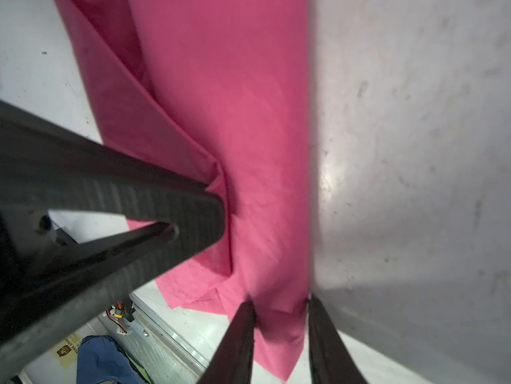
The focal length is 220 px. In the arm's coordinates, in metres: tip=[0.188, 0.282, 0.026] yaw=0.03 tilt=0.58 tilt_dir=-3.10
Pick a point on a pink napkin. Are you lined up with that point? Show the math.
Pink napkin: at (194, 67)
Going straight down, the gripper lands at: (276, 312)
Error right in the picture ~ -0.022 m
Error up in the picture ~ 0.088 m
Picture right, in the arm's axes = (cos(yaw), sin(yaw)) = (cos(0.03), sin(0.03)) = (1.000, 0.030)
Picture up, in the arm's axes = (-sin(yaw), cos(yaw)) = (-0.030, 1.000)
Move = error right * picture right + error up * picture up = -0.022 * (1.000, 0.030) + 0.088 * (-0.030, 1.000) = (-0.025, 0.087) m
New position = tip + move = (0.188, 0.282) + (-0.025, 0.087) = (0.163, 0.369) m
Length of the move = sqrt((-0.025)**2 + 0.087**2) = 0.091 m
Lined up (within 0.02 m)? 0.091 >= 0.02, so no
